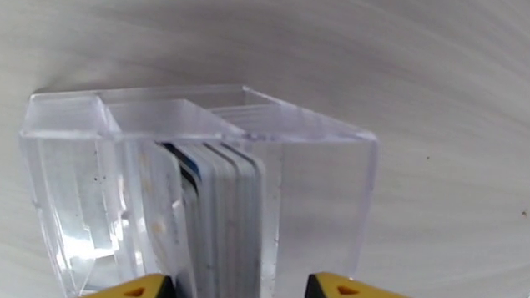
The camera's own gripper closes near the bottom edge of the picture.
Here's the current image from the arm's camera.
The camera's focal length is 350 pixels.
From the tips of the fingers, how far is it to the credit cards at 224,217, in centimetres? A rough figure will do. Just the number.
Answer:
4
